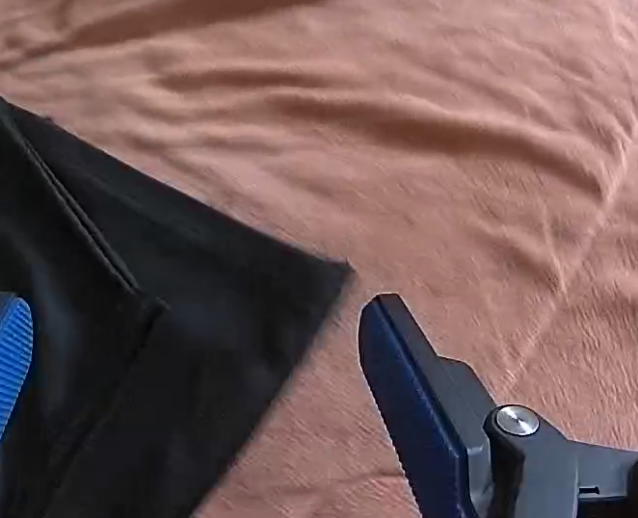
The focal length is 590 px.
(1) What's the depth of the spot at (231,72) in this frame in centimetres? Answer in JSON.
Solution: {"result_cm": 25}
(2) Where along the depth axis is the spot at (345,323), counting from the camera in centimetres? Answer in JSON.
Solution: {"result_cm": 19}
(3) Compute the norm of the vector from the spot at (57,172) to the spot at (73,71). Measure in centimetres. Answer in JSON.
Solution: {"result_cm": 6}
